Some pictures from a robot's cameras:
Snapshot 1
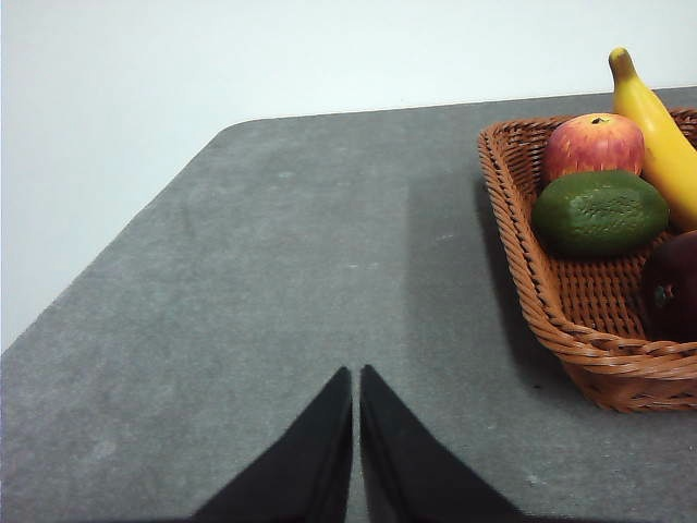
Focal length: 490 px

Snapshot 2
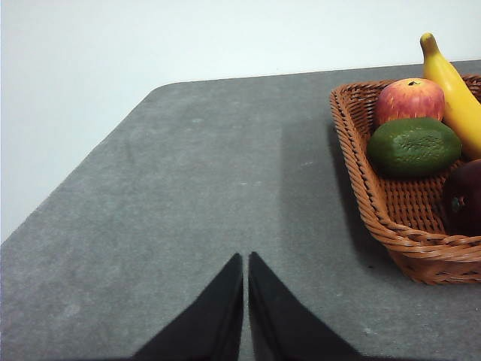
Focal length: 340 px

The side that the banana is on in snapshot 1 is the right.
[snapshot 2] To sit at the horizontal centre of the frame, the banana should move left.
